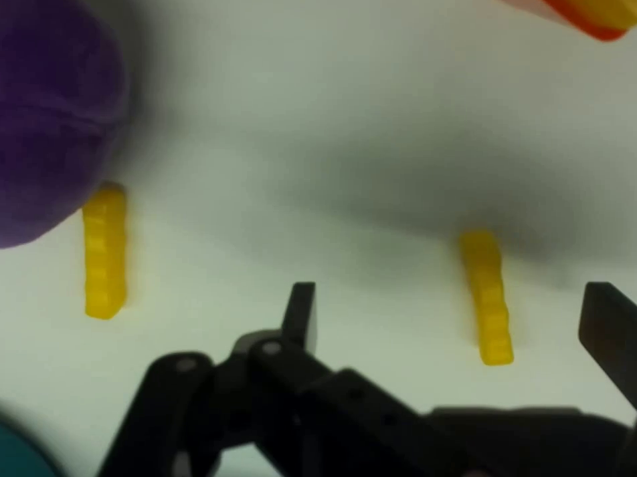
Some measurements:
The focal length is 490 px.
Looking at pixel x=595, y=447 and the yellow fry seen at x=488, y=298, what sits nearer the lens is pixel x=595, y=447.
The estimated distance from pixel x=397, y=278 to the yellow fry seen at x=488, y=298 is 0.033 meters.
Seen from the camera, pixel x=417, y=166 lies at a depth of 0.163 meters.
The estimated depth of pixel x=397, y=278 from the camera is 0.180 meters.
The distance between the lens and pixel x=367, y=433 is 0.082 meters.
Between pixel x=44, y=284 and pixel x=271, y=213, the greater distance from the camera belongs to pixel x=44, y=284.
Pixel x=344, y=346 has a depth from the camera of 0.195 meters.
